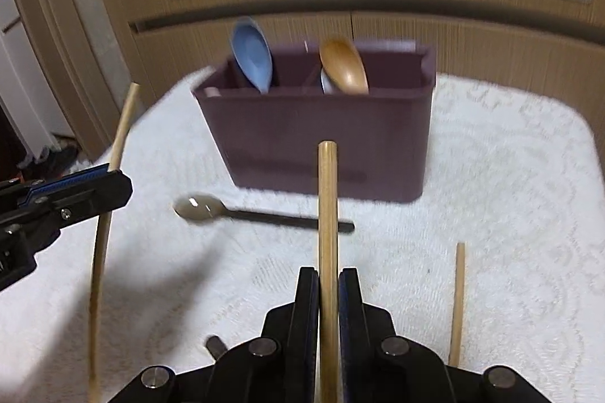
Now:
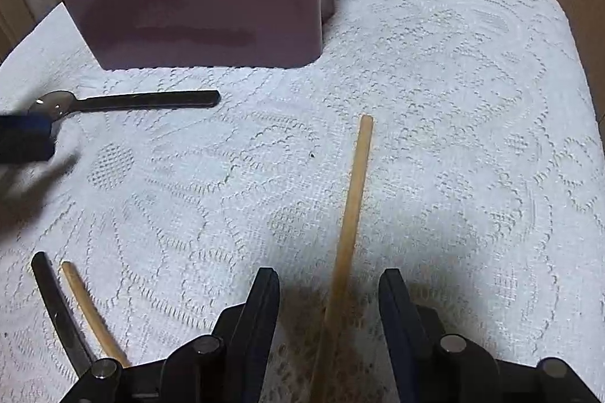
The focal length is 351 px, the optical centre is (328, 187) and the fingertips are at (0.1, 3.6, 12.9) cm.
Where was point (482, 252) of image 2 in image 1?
[535, 326]
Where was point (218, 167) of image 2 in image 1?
[366, 279]
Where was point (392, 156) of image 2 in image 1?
[478, 270]
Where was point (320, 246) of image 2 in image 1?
[439, 329]
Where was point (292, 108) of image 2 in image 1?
[410, 237]
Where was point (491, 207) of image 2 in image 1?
[540, 297]
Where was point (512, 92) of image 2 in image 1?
[552, 215]
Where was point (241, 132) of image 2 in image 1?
[377, 254]
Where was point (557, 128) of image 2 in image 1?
[582, 237]
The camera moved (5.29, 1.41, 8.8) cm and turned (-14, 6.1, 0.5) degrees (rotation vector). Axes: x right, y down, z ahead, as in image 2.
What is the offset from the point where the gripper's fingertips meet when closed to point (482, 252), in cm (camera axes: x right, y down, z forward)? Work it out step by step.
Match in image 1: (535, 326)
Lens distortion: too large to triangulate
Estimated depth ≈ 13.4 cm
Right of the camera ≈ 6.4 cm
Down from the camera ≈ 2.7 cm
Offset = (right, down, depth) - fingertips = (6.4, 2.7, 13.4) - (0.1, 3.6, 12.9) = (6.3, -0.9, 0.5) cm
Would closing now pinch that exact spot? no
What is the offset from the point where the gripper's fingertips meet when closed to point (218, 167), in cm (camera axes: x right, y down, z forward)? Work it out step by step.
Match in image 1: (366, 279)
Lens distortion: small
Corrected for the turn = (366, 279) rotated by (14, -6.1, -0.5) degrees = (328, 191)
Shift in x = 328 - 218 = 110 px
Pixels from centre = 328 - 328 = 0 px
Depth = (focal length * move right - pixels from centre * move ahead) / shift = (351 * 5.29 - 0 * 8.8) / 110 = (1856.79 - 0) / 110 = 1856.79 / 110 = 16.9 cm
Right of the camera ≈ -5.5 cm
Down from the camera ≈ -1.0 cm
Offset = (right, down, depth) - fingertips = (-5.5, -1.0, 16.9) - (0.1, 3.6, 12.9) = (-5.6, -4.6, 4.0) cm
Would closing now pinch that exact spot? no
